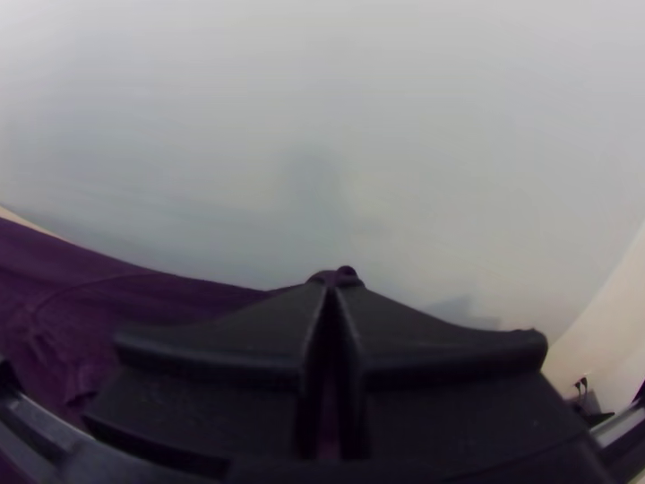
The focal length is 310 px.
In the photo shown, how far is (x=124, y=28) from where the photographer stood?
0.759 ft

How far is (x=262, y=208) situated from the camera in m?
0.383

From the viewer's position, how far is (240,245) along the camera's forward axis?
0.420 m

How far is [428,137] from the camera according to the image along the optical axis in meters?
0.316

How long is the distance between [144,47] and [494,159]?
43.9 cm

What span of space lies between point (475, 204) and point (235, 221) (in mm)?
320

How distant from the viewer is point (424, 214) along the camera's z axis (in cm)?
38.3

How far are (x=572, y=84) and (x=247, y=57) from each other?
1.293 ft

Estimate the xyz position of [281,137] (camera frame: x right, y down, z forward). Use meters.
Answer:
(-0.046, -0.114, 0.323)

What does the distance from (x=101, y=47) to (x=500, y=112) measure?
19.17 inches

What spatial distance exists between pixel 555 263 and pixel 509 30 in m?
0.418

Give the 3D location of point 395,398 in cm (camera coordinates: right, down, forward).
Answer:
(1.0, 2.3, 4.0)

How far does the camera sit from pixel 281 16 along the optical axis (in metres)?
0.238

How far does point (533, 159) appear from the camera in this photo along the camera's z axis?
323 mm

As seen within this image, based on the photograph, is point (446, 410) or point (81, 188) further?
point (81, 188)

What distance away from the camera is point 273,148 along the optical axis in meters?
0.332

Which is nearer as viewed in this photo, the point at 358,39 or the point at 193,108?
the point at 358,39

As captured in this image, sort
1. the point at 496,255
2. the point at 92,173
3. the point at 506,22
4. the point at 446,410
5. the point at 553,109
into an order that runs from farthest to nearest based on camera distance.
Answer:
the point at 496,255
the point at 92,173
the point at 553,109
the point at 506,22
the point at 446,410

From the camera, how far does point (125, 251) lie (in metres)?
0.437

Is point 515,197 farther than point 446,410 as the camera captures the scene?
Yes

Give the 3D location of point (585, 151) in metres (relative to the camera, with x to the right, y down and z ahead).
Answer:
(0.377, -0.116, 0.306)

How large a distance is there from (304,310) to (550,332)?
814 mm

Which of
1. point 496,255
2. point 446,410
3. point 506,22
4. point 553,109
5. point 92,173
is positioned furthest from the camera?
point 496,255
